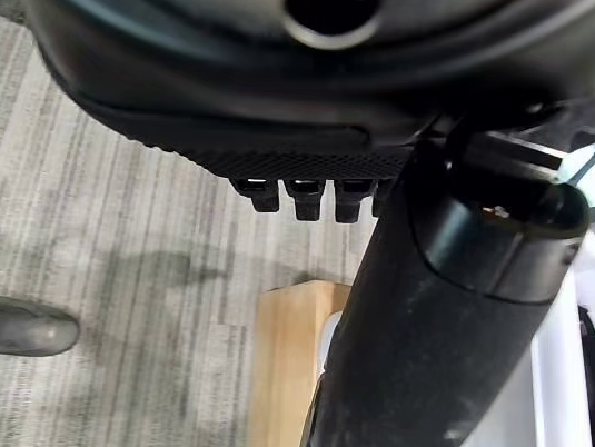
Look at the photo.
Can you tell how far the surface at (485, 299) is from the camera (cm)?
5.9 cm
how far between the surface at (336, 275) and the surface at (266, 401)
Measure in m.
0.299 m
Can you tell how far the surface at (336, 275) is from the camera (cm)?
73.5 cm
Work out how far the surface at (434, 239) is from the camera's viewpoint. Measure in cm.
5.9 cm
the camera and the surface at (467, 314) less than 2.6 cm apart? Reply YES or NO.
NO
